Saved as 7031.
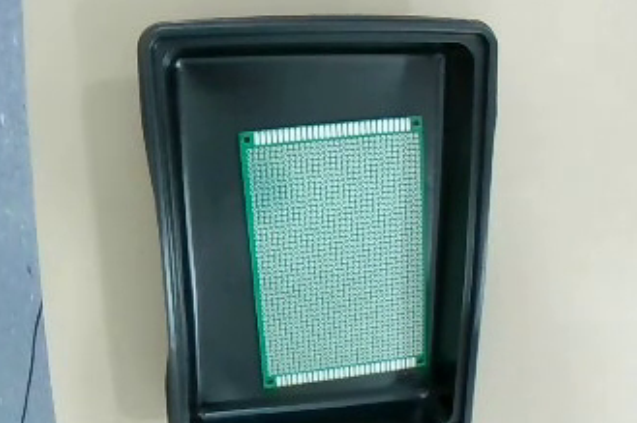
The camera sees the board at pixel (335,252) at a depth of 12.0 in.
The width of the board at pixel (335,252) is 3.1 in.
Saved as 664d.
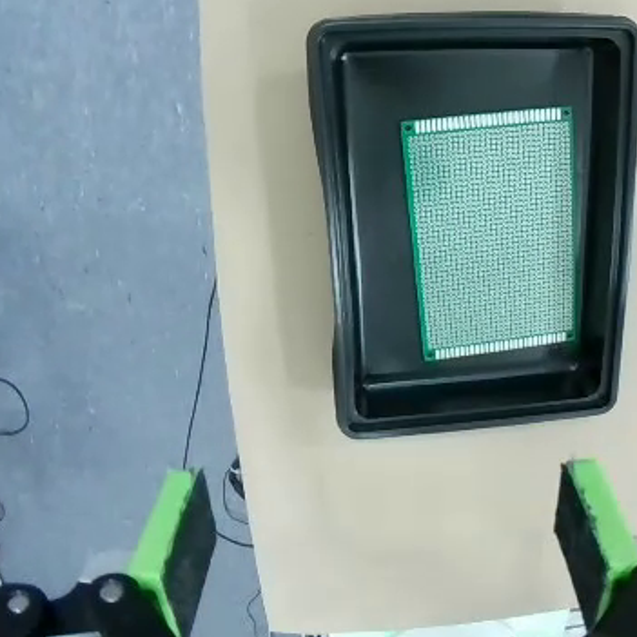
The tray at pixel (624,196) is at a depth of 10.7 in.
